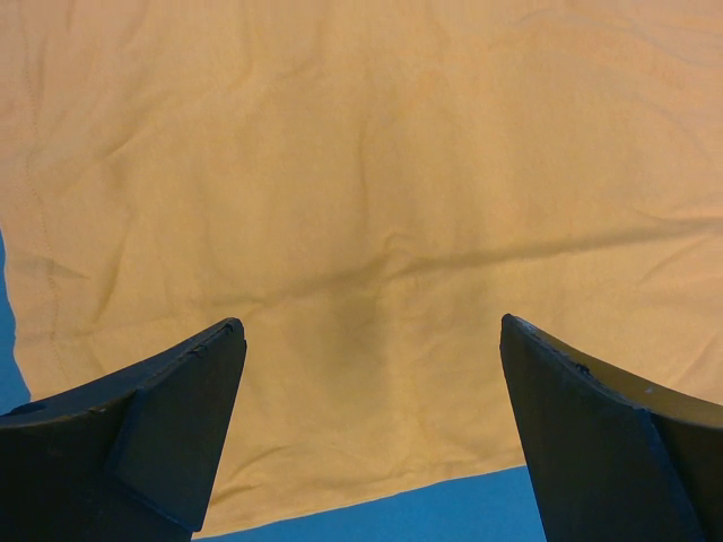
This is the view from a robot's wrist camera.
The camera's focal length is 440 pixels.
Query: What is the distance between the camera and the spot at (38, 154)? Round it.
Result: 22 cm
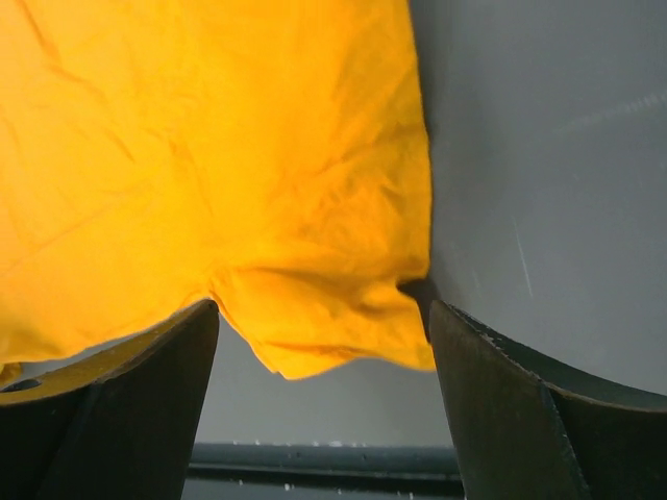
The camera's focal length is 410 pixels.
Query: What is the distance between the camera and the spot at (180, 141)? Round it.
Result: 29 cm
